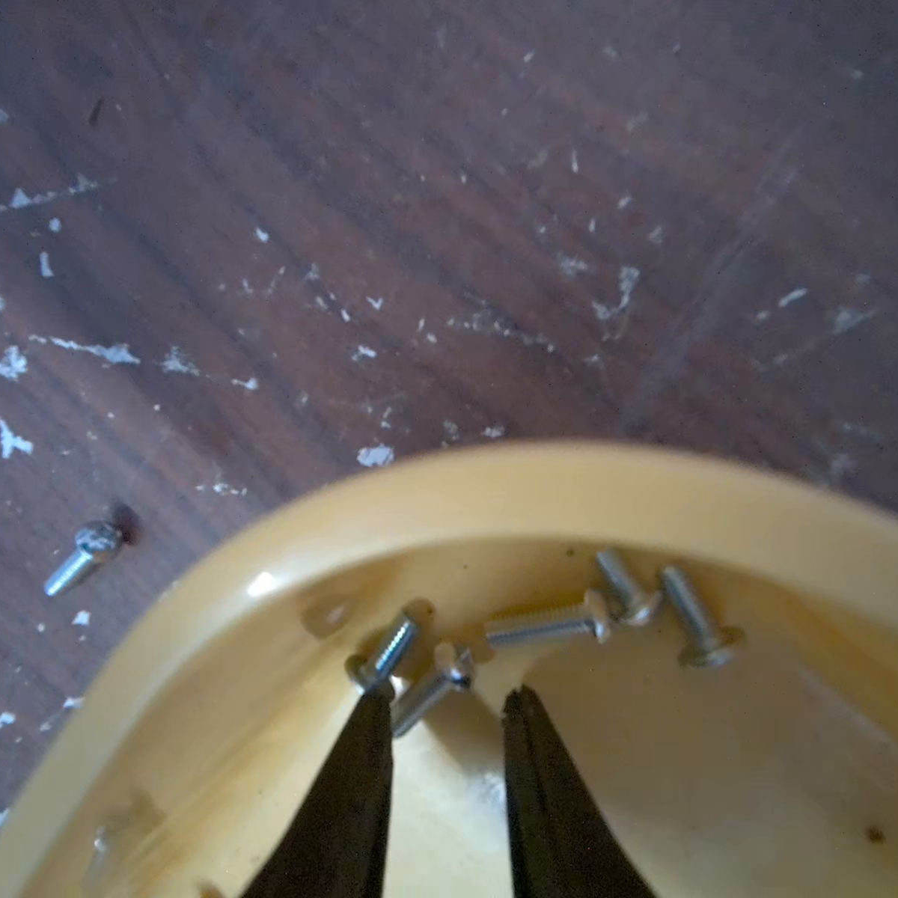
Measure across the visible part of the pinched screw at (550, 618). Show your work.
True size ≈ 2.3 cm
Edges: (487, 622), (611, 615)
Size in pixels = √((611 − 487)² + (622 − 615)²) = 124 px
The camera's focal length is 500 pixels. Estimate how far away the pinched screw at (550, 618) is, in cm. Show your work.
Depth = focal length × true size / size in pixels = 500 × 2.3 / 124 = 9.3 cm
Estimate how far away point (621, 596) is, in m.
0.093
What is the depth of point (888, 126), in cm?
8.2
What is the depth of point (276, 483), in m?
0.110
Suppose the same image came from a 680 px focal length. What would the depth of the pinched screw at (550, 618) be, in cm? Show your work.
Depth = focal length × true size / size in pixels = 680 × 2.3 / 124 = 12.6 cm
